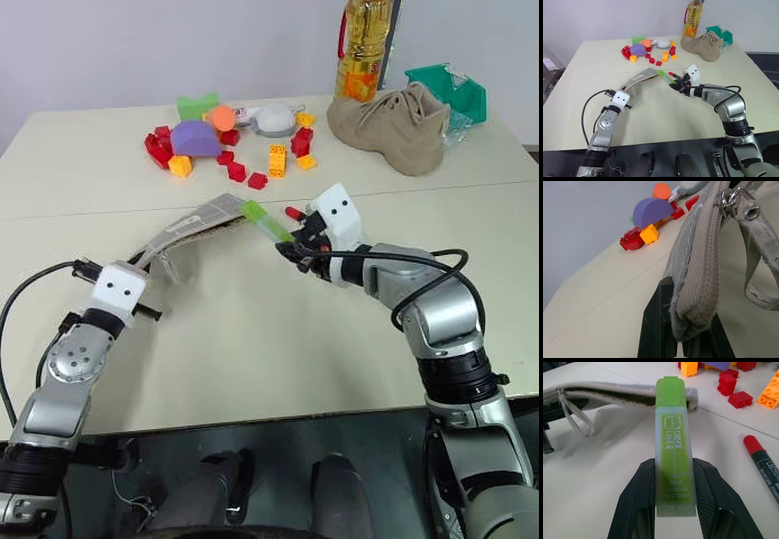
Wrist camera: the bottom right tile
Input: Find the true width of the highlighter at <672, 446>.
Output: 2.2 cm
